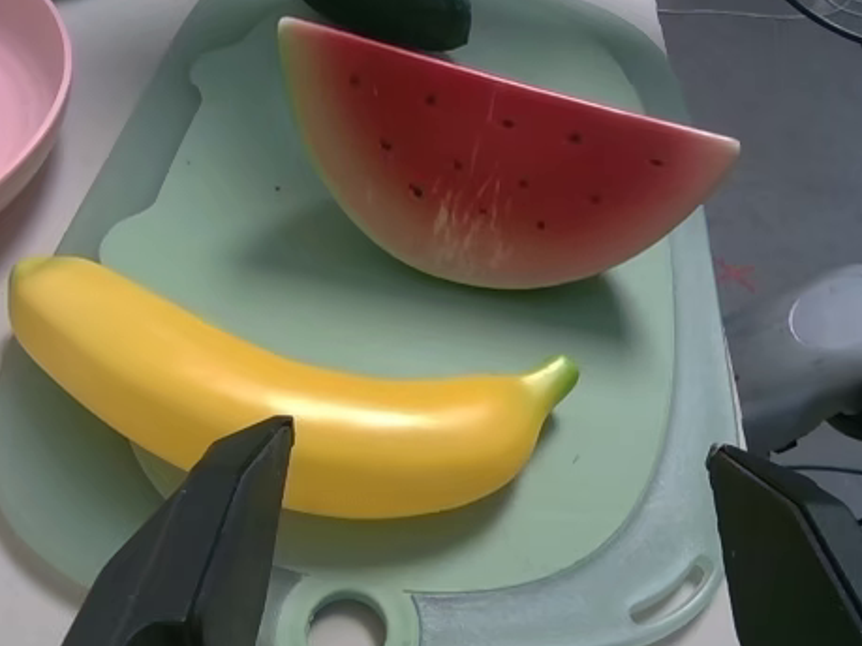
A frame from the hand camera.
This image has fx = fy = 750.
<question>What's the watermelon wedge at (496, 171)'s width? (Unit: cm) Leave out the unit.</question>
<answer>6.0</answer>
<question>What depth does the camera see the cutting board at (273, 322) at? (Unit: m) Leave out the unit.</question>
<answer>0.227</answer>
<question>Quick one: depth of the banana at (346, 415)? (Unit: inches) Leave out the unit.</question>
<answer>6.9</answer>
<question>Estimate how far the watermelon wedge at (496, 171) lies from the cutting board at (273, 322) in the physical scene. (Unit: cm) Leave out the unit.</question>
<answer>8.0</answer>
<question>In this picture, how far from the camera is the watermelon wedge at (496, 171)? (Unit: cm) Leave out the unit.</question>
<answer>21.3</answer>
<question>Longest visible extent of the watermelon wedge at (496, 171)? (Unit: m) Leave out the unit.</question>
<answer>0.111</answer>
